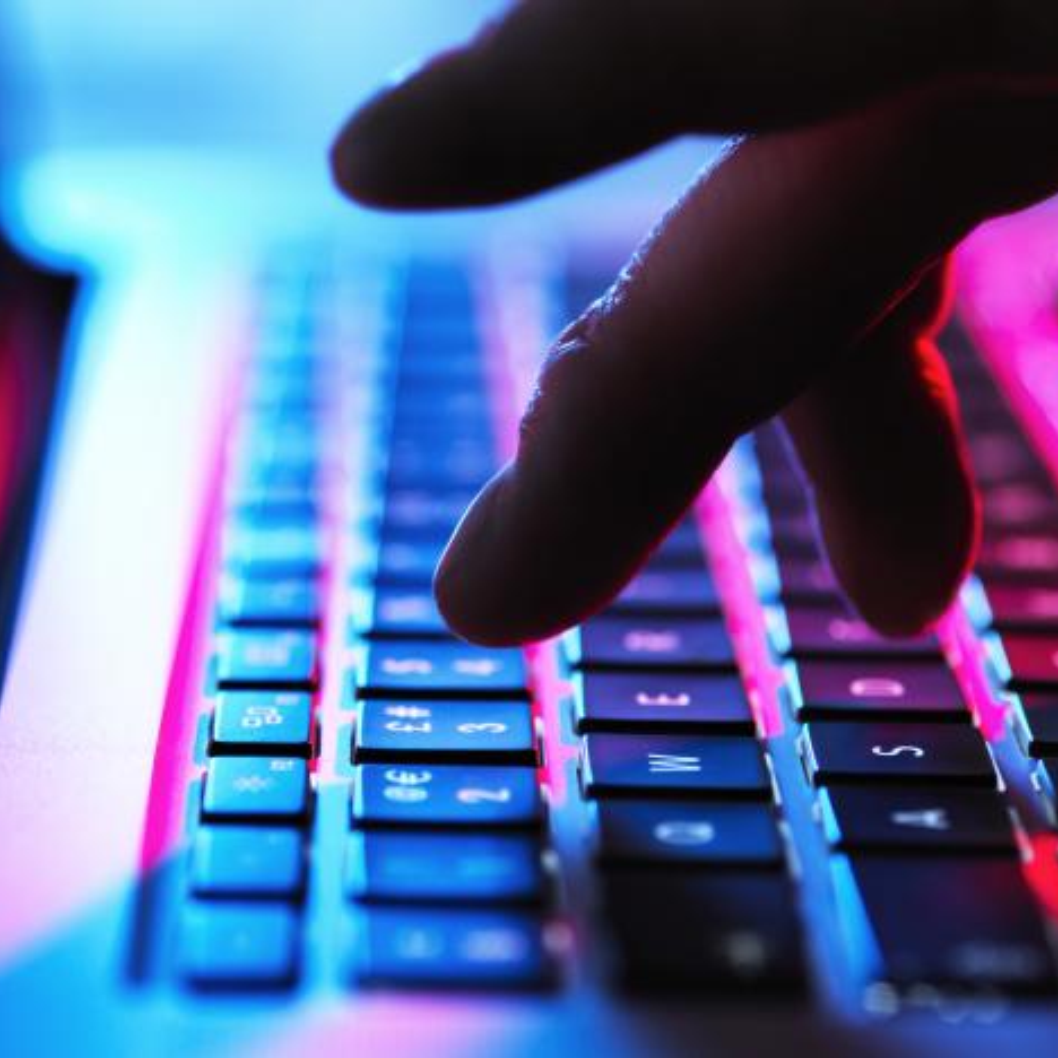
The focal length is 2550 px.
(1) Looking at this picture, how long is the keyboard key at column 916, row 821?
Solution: In real life, the keyboard key at column 916, row 821 is about 15 millimetres long.
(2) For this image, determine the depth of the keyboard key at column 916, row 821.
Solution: The range from the camera to the keyboard key at column 916, row 821 is 196 millimetres.
